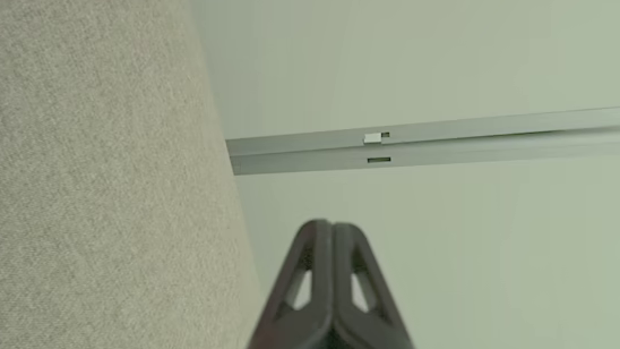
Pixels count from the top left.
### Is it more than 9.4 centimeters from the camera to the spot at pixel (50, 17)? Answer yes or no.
yes

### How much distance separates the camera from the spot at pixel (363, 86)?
I'd say 70.6 centimeters.

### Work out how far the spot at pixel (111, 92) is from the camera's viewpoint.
The depth is 23.5 centimeters.

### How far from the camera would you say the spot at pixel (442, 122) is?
That's 70.9 centimeters.

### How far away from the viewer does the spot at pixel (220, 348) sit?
Its depth is about 33.7 centimeters.

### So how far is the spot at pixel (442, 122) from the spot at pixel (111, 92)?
Straight line: 53.9 centimeters.

